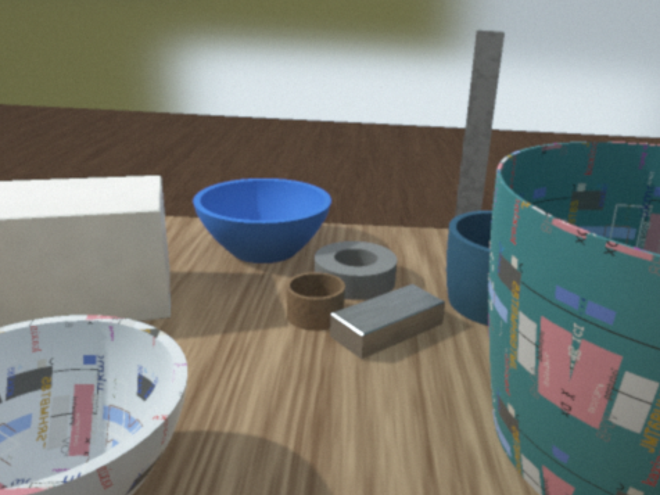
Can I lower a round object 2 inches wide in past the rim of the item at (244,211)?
Yep
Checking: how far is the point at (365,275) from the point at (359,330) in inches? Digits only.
3
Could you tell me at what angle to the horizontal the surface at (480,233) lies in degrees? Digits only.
88
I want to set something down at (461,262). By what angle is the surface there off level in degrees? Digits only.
88
